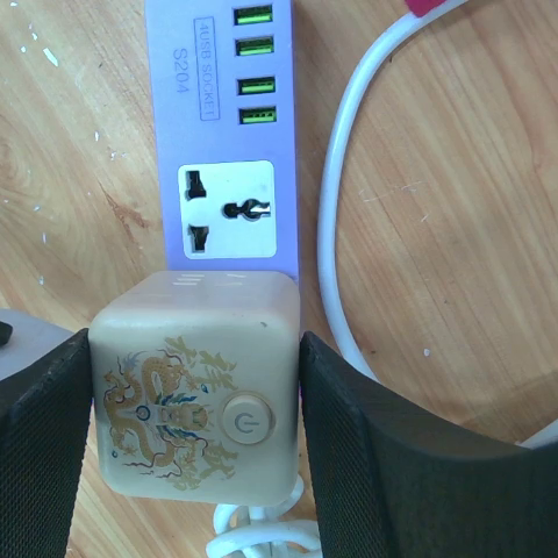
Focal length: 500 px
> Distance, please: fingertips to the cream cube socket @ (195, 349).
2.2 cm.
